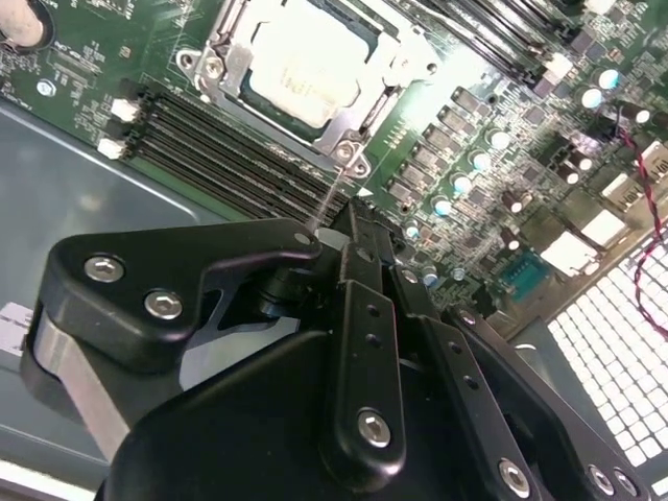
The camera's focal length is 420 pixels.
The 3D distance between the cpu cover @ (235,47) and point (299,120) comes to 4 centimetres.
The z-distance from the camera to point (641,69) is 18 centimetres.
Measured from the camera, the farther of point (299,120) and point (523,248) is point (523,248).
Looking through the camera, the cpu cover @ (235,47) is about 17 centimetres away.
